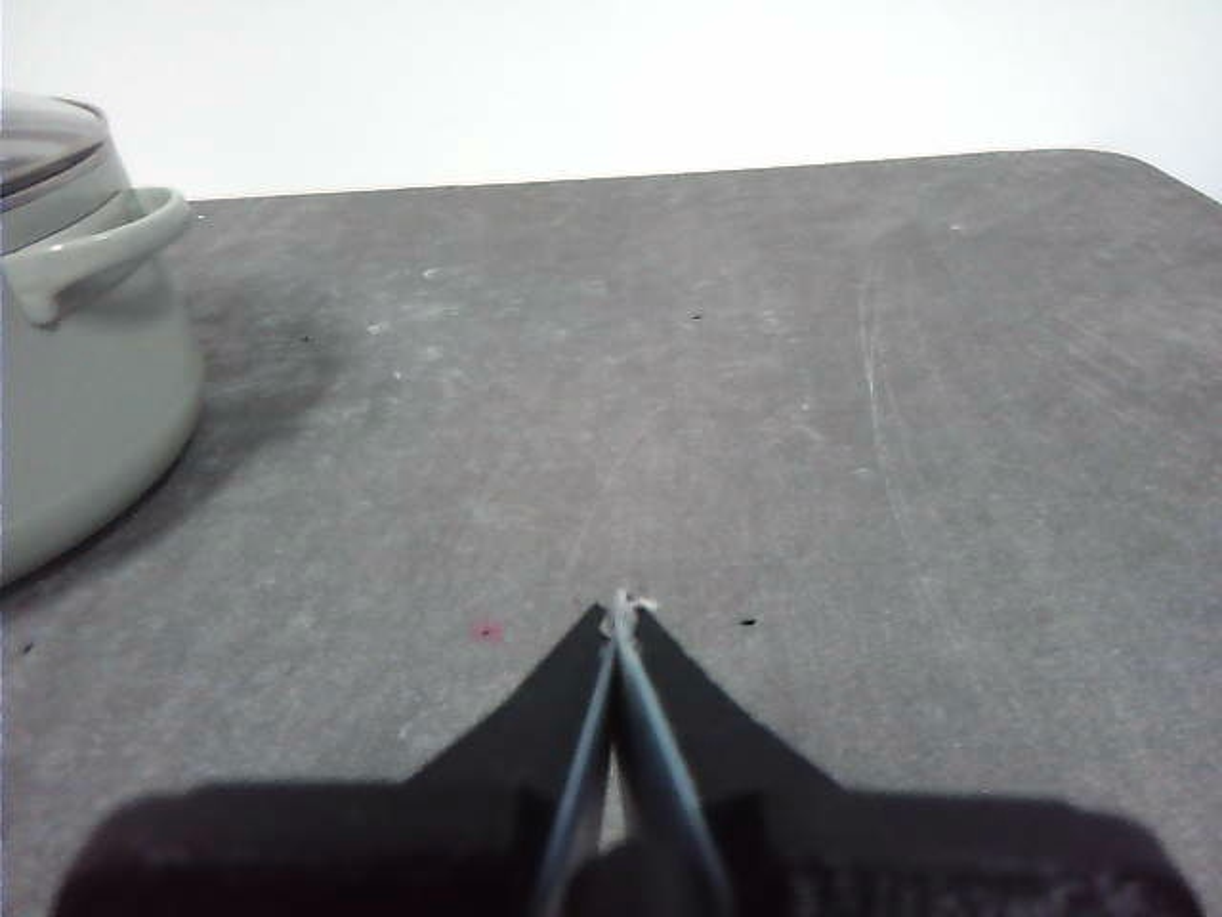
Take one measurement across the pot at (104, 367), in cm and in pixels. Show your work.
Actual size ≈ 17.2 cm
Opposite edges: (101, 113), (101, 526)
Size in pixels = 526 - 113 = 413 px
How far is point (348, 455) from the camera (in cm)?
39.3
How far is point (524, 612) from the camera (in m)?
0.303
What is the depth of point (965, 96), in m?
0.699
